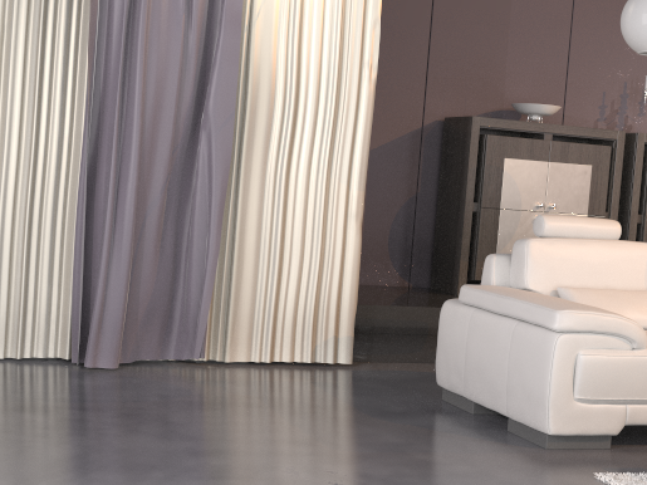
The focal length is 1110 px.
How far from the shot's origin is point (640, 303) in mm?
4866

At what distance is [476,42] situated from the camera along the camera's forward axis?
7.05 m

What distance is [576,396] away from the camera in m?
4.19

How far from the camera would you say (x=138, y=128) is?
496 cm

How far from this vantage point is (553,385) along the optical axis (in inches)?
163

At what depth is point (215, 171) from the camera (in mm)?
5153

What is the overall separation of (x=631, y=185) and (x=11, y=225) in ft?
13.0

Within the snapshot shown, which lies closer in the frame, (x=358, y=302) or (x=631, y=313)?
(x=631, y=313)

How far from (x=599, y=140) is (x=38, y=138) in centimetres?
368

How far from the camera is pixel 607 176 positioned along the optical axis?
6982 mm

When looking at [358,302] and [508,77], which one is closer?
[358,302]

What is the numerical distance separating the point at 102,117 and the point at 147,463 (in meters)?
1.99

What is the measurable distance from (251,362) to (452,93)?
2428 millimetres

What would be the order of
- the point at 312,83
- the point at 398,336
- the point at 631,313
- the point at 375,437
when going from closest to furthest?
the point at 375,437 → the point at 631,313 → the point at 312,83 → the point at 398,336

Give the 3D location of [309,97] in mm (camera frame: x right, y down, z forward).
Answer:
(-69, -714, 5465)

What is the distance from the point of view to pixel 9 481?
319 cm

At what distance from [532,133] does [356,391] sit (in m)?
2.60

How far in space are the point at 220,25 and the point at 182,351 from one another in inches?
60.4

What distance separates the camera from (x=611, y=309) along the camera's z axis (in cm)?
479

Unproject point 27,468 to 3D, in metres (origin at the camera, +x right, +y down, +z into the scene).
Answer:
(-0.90, 0.68, 3.34)

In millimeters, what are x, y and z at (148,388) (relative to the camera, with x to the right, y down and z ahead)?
(-737, 617, 4675)

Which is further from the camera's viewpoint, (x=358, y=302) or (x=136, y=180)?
(x=358, y=302)

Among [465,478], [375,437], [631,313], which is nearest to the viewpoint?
[465,478]
